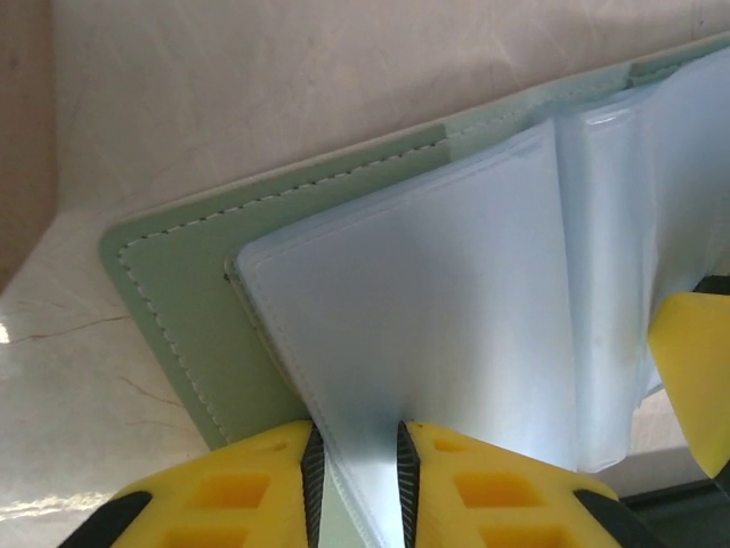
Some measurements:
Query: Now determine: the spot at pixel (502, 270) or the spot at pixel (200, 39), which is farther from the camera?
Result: The spot at pixel (502, 270), by depth.
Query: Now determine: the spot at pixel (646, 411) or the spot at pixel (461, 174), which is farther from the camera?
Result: The spot at pixel (646, 411), by depth.
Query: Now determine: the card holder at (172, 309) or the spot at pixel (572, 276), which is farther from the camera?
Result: The spot at pixel (572, 276), by depth.
